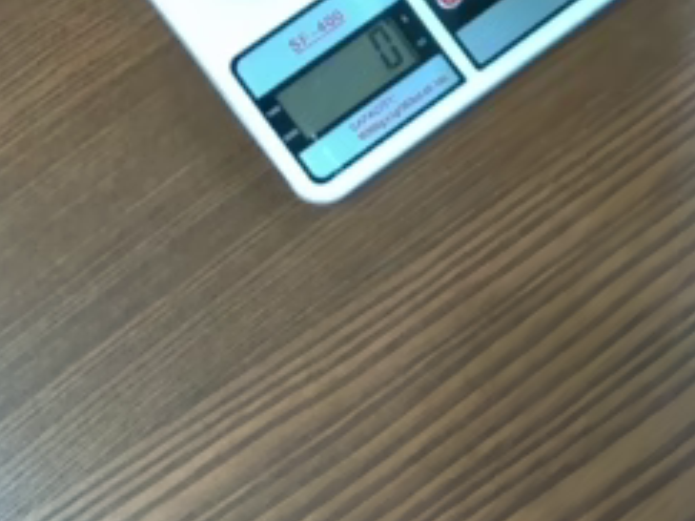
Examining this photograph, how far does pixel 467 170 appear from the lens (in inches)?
13.76

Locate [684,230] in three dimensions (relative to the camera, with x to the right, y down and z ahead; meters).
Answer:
(0.125, -0.011, 0.350)

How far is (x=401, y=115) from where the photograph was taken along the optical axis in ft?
1.10

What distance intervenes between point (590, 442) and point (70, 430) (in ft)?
0.61

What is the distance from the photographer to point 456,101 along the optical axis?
1.106ft

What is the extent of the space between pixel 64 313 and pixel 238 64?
110 millimetres

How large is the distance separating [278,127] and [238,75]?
0.02 m

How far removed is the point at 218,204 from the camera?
34.3cm

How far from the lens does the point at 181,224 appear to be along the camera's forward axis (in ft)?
1.12

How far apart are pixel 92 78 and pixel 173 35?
3.5 centimetres

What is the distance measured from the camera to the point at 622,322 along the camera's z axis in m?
0.34

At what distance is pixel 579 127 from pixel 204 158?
0.14 m

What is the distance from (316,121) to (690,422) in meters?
0.17

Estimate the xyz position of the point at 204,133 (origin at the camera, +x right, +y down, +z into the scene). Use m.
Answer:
(-0.054, -0.048, 0.347)

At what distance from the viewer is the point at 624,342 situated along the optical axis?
342 mm

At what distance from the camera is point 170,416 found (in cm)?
33.1

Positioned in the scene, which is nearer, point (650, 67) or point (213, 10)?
point (213, 10)

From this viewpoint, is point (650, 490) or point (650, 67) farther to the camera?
point (650, 67)

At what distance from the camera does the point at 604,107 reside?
35.6cm

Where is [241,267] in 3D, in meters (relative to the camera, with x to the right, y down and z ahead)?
(-0.039, 0.003, 0.340)
